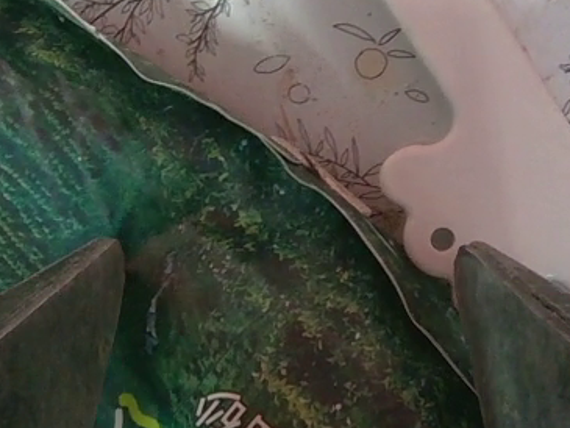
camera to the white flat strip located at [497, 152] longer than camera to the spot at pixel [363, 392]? Yep
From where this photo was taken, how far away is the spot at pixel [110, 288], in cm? 14.2
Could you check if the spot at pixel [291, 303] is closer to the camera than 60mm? Nope
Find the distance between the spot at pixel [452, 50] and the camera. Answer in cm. 15.9
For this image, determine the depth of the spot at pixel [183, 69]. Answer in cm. 19.7
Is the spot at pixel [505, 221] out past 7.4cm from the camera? Yep
